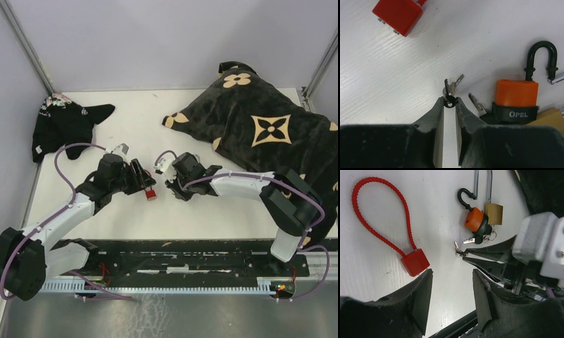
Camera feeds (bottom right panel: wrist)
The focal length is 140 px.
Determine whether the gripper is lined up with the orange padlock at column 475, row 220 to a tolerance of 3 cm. No
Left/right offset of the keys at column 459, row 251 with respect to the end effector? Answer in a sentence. The side-to-side move that centers the gripper on the keys at column 459, row 251 is 1.3 cm right.
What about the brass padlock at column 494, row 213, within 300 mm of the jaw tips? Yes
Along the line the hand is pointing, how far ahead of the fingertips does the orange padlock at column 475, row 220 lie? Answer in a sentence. Ignoring sideways offset, the orange padlock at column 475, row 220 is ahead of the fingertips along the gripper's pointing direction by 13.6 cm.
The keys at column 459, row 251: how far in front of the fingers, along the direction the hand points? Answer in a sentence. In the gripper's forward direction, the gap from the tips to the keys at column 459, row 251 measures 9.5 cm.
